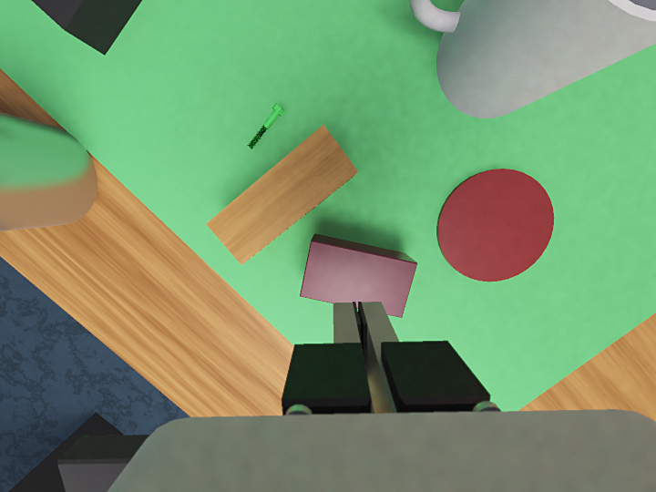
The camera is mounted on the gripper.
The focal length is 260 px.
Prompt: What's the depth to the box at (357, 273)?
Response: 7.2 inches.

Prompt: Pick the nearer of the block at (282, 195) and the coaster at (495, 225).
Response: The block is nearer.

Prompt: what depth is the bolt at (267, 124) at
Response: It's about 7.6 inches away.

